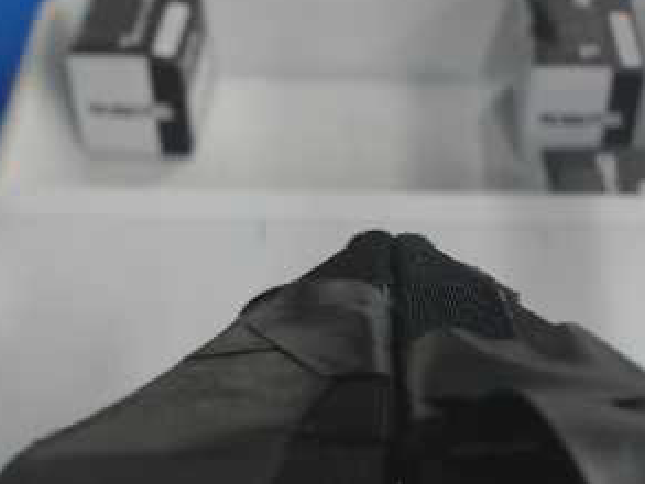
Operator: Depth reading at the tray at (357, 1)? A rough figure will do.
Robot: ~645 mm
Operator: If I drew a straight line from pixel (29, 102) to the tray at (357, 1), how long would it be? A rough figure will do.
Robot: ~156 mm
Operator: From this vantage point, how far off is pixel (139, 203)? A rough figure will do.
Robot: ~497 mm
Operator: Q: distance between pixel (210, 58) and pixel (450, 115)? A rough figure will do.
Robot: ~113 mm
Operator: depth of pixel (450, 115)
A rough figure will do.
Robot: ~639 mm
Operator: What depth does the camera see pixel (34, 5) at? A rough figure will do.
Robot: ~702 mm
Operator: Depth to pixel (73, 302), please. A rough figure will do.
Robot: ~469 mm
